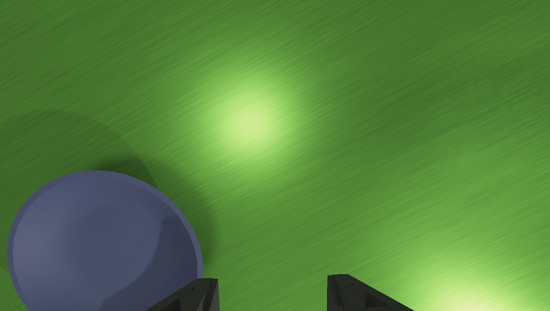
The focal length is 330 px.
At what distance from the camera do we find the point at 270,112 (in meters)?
0.175

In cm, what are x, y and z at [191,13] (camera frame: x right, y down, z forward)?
(-4.2, -7.3, 16.7)

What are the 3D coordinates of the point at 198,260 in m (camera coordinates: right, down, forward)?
(-0.039, 0.054, 0.169)

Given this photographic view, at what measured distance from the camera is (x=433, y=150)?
0.178 m

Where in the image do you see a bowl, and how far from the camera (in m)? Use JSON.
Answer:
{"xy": [100, 245], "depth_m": 0.185}

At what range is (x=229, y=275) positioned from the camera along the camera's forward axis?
192 millimetres

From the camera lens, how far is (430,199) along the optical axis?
0.183m

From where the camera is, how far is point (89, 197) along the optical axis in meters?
0.177

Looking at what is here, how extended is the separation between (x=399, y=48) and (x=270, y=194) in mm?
103

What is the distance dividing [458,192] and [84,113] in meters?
0.209

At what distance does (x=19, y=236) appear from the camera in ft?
0.555

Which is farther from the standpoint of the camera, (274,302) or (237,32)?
(274,302)

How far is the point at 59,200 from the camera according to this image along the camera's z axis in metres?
0.173

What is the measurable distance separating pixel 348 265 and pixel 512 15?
0.157 meters

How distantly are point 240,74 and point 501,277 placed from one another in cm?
18.9

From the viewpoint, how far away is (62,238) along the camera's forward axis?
18.3 cm
